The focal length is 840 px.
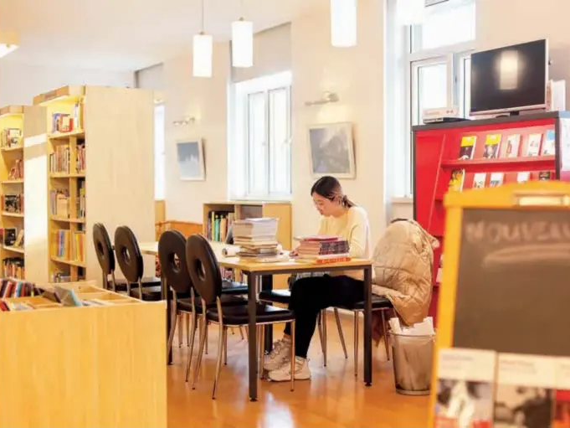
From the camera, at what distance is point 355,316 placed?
5.47 m

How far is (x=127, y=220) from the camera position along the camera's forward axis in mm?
7371

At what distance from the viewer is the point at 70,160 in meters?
7.62

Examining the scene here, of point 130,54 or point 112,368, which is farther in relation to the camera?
point 130,54

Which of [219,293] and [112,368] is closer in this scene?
[112,368]

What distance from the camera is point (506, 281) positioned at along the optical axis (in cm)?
229

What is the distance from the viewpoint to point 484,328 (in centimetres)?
225

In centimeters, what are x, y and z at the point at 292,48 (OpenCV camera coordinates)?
(8, -172, 876)

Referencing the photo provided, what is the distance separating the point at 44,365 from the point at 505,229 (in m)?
1.75

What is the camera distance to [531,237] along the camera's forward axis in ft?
7.52

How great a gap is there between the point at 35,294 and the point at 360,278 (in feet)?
7.61

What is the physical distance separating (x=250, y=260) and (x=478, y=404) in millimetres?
2975

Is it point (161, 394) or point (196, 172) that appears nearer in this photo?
point (161, 394)

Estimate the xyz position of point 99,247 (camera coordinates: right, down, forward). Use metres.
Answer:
(-1.43, 0.26, 6.46)

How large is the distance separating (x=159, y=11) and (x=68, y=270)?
2.71m

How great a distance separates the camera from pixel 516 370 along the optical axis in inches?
84.9

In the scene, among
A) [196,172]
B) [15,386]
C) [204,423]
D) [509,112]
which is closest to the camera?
[15,386]

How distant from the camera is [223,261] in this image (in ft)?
16.4

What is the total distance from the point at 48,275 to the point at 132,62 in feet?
14.1

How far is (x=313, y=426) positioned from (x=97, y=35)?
6.63 metres

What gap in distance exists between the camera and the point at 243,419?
14.5 ft

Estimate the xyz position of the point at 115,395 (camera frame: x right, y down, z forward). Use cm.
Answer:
(-65, 69, 319)

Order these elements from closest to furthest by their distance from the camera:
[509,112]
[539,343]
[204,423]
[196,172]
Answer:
[539,343], [204,423], [509,112], [196,172]
